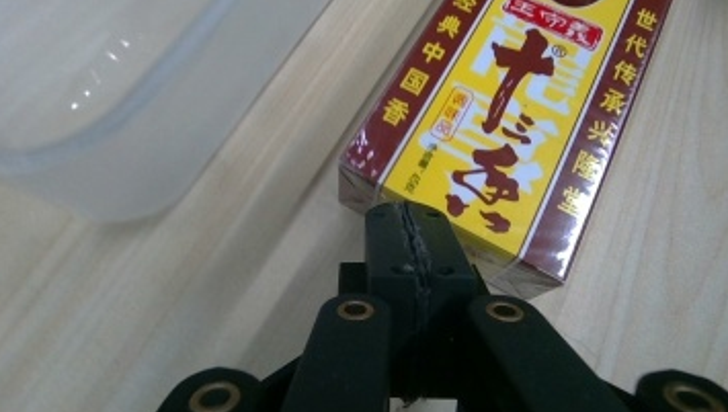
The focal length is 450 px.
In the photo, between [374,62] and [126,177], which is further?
[374,62]

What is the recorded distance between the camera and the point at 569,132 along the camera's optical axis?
0.112 m

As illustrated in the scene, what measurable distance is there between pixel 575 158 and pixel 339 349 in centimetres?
7.9

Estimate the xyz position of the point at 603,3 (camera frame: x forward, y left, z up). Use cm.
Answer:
(12.8, -6.9, 5.9)

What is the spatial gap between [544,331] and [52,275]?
0.120m

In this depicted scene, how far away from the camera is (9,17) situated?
0.143m

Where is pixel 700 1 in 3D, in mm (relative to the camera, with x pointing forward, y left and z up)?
(165, -125, 76)

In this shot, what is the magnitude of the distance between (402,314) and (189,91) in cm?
10.1

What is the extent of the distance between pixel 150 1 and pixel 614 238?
0.166 m

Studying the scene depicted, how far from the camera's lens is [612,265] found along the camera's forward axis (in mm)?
126

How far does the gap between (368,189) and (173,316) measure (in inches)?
2.43

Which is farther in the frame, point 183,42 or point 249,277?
point 183,42

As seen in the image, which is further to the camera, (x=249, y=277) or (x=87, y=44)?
(x=87, y=44)

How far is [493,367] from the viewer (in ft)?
0.205

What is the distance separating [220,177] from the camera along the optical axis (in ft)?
0.423

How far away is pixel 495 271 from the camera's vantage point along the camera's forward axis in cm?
9.9

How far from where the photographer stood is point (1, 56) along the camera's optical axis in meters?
0.138

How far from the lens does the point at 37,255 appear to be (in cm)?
11.8

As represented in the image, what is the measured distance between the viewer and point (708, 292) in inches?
4.90

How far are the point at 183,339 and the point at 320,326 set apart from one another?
0.062m

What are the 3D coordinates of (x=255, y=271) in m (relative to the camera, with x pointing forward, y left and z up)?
(0.120, 0.029, -0.018)
